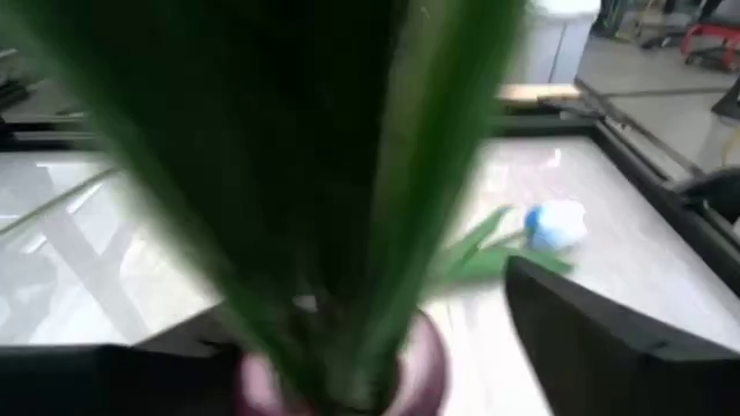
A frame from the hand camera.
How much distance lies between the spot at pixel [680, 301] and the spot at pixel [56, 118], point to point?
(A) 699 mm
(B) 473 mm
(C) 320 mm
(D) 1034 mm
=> A
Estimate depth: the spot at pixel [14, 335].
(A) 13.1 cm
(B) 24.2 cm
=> B
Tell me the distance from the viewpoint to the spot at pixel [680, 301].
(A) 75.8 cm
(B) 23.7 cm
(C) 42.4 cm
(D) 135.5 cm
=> B
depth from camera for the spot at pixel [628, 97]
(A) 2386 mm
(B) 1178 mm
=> A
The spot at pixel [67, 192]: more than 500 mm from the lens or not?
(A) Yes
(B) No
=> B
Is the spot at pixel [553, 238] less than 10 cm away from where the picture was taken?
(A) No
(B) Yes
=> A
